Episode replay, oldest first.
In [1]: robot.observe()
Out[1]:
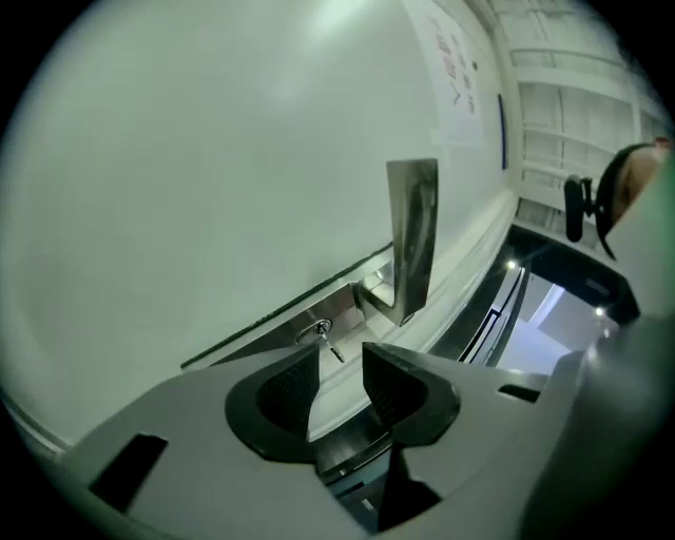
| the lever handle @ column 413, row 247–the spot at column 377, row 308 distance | 0.084 m |
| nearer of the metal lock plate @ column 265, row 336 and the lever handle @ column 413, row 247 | the lever handle |
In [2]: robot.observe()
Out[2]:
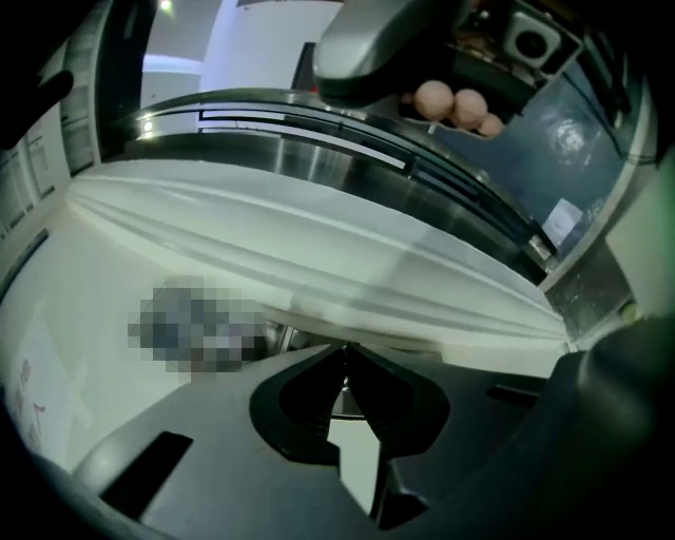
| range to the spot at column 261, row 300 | 0.143 m |
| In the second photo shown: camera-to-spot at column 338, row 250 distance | 0.171 m |
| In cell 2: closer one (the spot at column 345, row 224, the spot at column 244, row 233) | the spot at column 244, row 233 |
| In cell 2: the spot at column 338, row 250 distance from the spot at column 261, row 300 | 0.094 m |
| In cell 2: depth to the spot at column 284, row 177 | 0.323 m |
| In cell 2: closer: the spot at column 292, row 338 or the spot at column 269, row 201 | the spot at column 292, row 338 |
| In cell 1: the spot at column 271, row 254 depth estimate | 0.109 m |
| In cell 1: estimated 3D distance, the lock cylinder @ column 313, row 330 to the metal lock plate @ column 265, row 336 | 0.043 m |
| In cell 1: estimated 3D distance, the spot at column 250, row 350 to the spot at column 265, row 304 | 0.041 m |
